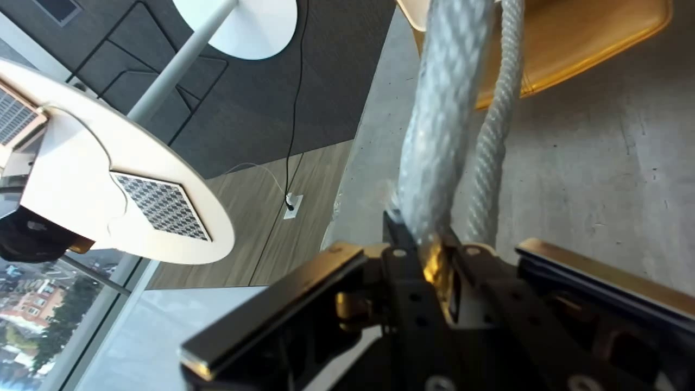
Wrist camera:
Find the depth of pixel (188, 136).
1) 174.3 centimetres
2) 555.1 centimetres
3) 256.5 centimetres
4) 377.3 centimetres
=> 3
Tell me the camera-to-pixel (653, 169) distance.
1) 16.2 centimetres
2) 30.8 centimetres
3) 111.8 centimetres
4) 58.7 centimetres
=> 4
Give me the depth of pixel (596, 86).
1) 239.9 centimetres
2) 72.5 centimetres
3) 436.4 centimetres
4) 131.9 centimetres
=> 2
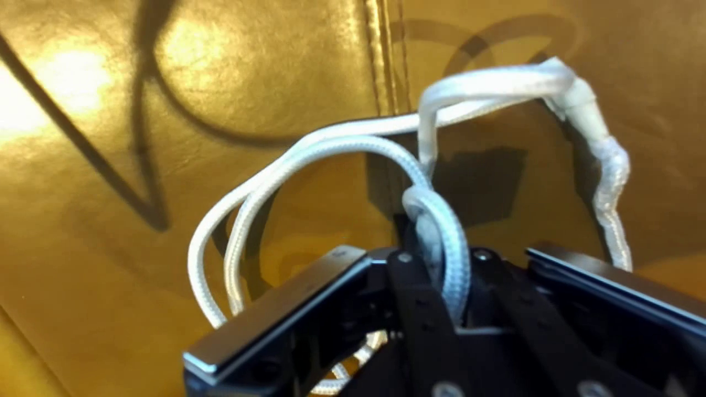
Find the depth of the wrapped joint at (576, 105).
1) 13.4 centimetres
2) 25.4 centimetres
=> 1
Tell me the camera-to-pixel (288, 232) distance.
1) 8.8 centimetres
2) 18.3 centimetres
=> 2
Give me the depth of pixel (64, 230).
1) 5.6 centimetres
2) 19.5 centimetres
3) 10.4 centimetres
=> 2
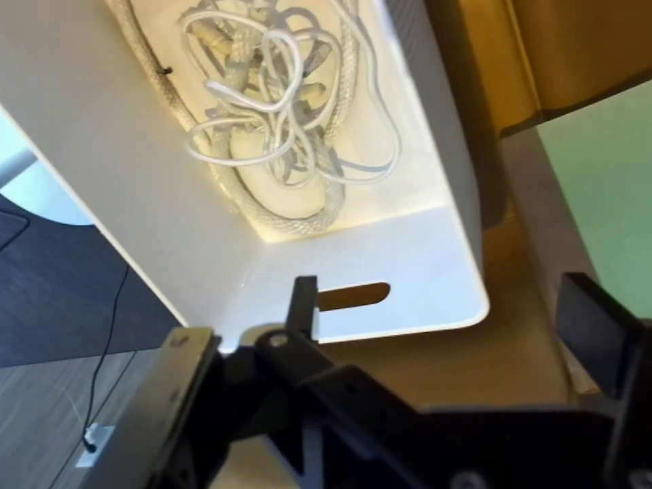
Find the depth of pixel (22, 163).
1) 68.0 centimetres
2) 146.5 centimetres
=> 2
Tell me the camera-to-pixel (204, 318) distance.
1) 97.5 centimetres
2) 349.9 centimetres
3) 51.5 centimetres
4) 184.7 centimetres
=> 3
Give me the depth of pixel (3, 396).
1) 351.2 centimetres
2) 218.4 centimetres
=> 2
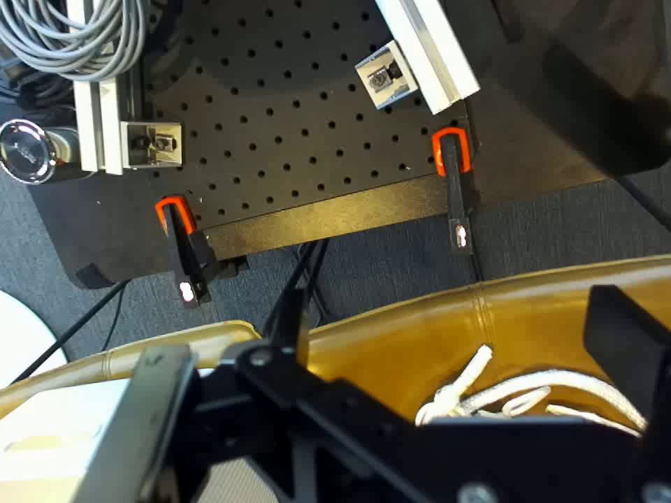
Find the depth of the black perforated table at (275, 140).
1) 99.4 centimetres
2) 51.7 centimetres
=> 2
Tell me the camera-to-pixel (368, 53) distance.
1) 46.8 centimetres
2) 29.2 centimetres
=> 1
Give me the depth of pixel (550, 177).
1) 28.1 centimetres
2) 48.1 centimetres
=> 2
